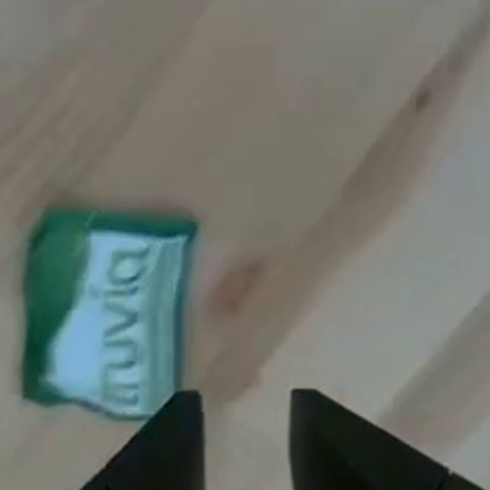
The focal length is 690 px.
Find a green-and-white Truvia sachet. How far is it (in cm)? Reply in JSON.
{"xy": [108, 313], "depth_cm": 15.5}
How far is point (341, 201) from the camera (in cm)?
15.6
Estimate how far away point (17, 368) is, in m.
0.162
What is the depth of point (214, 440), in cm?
17.9
